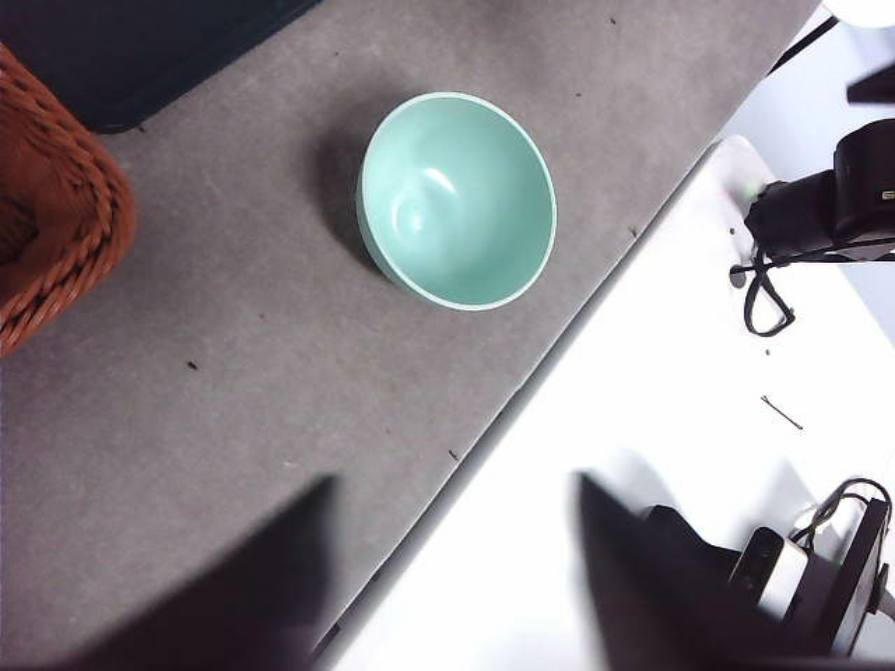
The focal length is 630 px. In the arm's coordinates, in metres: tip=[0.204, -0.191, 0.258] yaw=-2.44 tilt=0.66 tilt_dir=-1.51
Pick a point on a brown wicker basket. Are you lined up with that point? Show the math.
Brown wicker basket: pixel (66, 199)
Where the gripper would land, going straight down: (271, 459)
Error right in the image ≈ -0.094 m
Error up in the image ≈ 0.110 m
Image right, in the arm's axes = (cos(yaw), sin(yaw)) = (cos(-2.44), sin(-2.44)) = (-0.764, -0.645)
Image up, in the arm's axes = (-sin(yaw), cos(yaw)) = (0.645, -0.764)
Move = error right · image right + error up · image up = -0.094 · (-0.764, -0.645) + 0.110 · (0.645, -0.764) = (0.143, -0.023) m
Goal = tip + move = (0.204, -0.191) + (0.143, -0.023) = (0.347, -0.214) m
Distance to move = √(0.143² + (-0.023)²) = 0.145 m
Lined up (within 0.02 m)? 0.145 ≥ 0.02, so no
